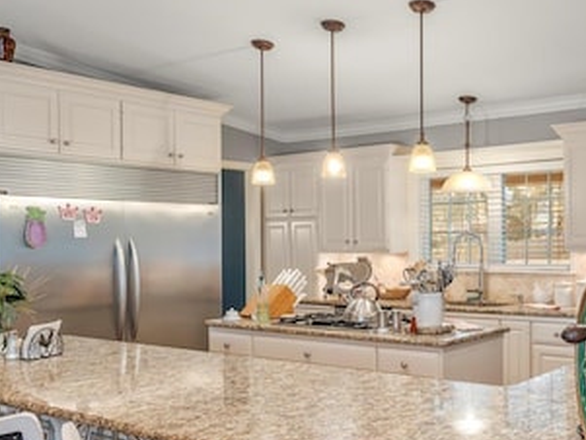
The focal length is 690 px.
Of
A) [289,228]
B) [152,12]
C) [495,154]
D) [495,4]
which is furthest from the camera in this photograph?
[289,228]

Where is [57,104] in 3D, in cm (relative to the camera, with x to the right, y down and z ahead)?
(-149, -74, 491)

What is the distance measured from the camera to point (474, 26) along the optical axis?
401cm

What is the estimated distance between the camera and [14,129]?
4720 mm

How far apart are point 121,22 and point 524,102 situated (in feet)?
10.1

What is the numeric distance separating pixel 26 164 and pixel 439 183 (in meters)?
3.30

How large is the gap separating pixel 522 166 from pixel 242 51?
97.4 inches

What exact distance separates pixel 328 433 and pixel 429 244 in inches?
184

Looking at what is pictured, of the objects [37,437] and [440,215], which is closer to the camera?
[37,437]

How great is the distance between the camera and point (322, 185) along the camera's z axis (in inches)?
256

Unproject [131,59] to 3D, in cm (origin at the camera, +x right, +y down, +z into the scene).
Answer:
(-111, -114, 528)

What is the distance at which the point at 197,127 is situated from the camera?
5.66 meters

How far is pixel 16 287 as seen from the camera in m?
3.32

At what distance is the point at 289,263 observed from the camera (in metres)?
6.83

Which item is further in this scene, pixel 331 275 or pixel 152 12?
pixel 331 275

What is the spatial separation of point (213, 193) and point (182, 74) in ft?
3.08

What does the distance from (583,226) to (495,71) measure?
4.40 feet

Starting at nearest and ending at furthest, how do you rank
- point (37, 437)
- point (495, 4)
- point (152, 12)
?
point (37, 437) → point (495, 4) → point (152, 12)

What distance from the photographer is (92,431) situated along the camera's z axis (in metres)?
2.51

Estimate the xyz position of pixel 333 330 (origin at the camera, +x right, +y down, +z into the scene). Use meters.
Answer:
(0.25, 0.64, 4.01)

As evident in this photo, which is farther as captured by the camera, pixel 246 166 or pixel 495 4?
pixel 246 166

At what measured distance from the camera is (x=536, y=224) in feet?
18.3

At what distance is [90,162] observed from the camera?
16.5 ft
